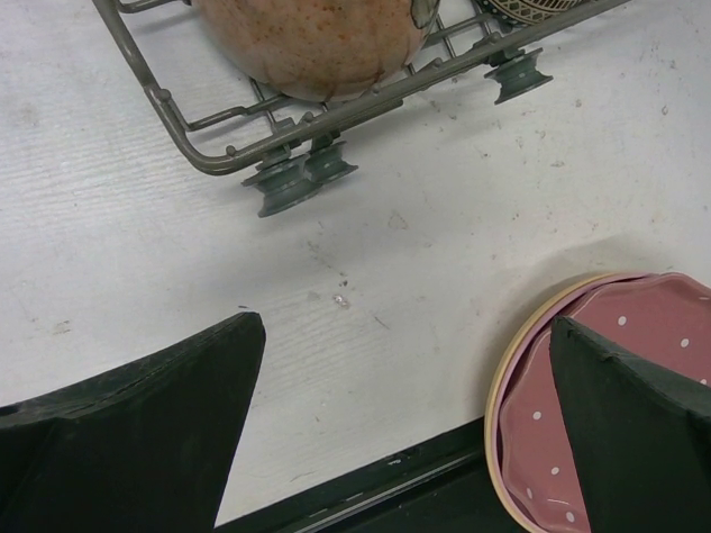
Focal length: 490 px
Question: Which is closer to the gripper's jaws: the dish rack at <290, 178>, or the terracotta bowl at <320, 44>?
Answer: the dish rack

Question: Checking alignment with the top pink plate at <664, 316>: does the arm go left or right?
Answer: right

Question: Along the approach axis only, how far from the fingertips to the top pink plate at <664, 316>? (Unit: millimetres)
Answer: 102 millimeters

